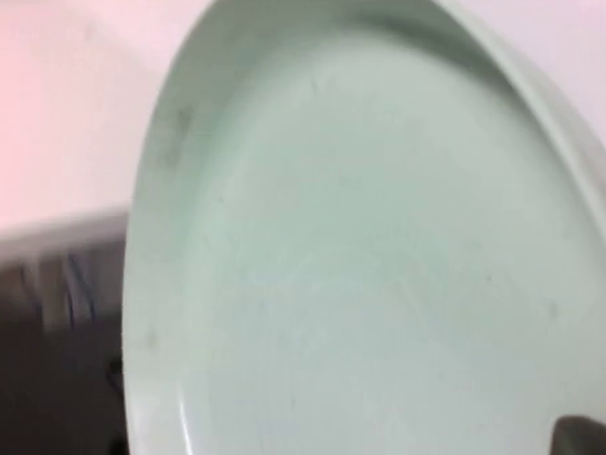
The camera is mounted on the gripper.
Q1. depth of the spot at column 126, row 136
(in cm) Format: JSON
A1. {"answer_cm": 93.0}

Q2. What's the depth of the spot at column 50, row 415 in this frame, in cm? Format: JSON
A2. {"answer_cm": 63.9}

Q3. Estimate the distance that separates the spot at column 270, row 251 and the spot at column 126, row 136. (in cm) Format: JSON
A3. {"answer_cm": 74.5}

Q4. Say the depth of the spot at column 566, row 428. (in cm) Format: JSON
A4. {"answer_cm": 10.9}

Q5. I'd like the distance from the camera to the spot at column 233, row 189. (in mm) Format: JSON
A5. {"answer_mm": 228}

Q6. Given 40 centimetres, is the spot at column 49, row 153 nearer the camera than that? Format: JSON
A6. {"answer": false}

